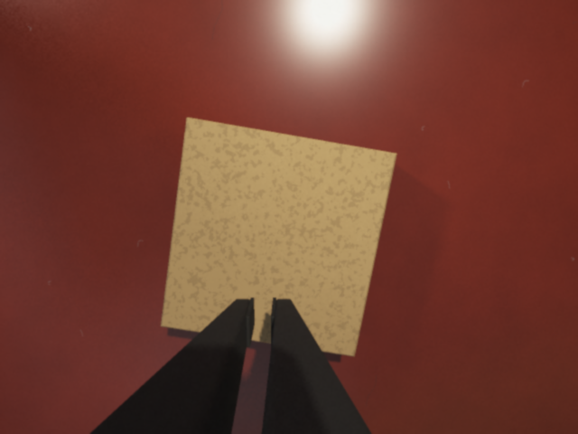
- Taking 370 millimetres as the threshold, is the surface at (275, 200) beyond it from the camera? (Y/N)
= N.
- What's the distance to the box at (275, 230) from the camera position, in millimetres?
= 179
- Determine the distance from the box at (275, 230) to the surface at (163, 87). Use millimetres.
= 96
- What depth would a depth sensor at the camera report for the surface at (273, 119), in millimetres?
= 202
